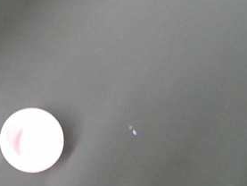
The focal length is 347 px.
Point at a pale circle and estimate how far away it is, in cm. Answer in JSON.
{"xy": [31, 140], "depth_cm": 48.6}
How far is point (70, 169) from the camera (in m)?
0.51
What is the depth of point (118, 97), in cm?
53.5
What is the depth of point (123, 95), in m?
0.54
